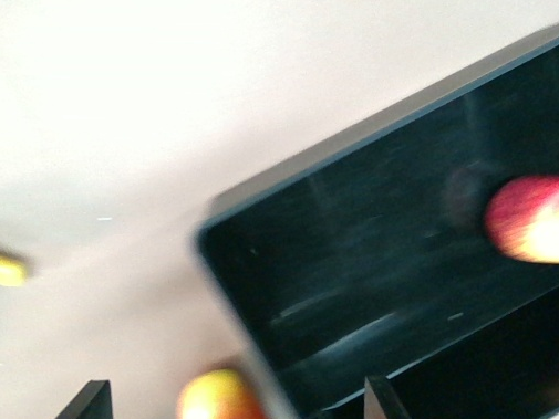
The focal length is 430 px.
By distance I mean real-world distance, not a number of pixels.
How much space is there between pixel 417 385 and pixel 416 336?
0.04 metres

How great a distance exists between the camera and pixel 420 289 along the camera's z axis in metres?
0.37

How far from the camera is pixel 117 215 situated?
0.31 metres

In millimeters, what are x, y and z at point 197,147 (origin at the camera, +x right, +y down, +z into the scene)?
(-60, -45, 315)

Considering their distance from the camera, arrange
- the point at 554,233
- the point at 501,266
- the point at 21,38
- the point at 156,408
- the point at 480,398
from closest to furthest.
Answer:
the point at 21,38 → the point at 554,233 → the point at 480,398 → the point at 156,408 → the point at 501,266

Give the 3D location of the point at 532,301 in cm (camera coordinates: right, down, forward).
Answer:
(23.5, 8.6, 39.9)

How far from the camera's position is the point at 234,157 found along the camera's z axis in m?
0.32

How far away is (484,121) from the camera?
0.35m

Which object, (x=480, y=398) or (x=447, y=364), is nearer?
(x=480, y=398)

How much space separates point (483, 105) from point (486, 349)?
20.7 centimetres

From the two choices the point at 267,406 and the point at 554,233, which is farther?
the point at 267,406

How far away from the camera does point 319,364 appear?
372 mm

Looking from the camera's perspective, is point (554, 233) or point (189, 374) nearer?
point (554, 233)

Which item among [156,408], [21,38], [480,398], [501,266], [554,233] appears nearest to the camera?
[21,38]

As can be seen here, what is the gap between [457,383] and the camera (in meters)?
0.35

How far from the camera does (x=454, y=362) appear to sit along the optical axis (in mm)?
374

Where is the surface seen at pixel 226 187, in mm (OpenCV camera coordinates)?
(-40, -17, 325)

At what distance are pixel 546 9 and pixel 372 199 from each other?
7.83 inches

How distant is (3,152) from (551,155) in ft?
1.41

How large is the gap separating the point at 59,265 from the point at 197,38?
19.4 cm

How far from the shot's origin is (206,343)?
1.147 feet

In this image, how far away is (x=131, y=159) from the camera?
0.31m

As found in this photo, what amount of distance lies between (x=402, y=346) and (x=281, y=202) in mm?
177
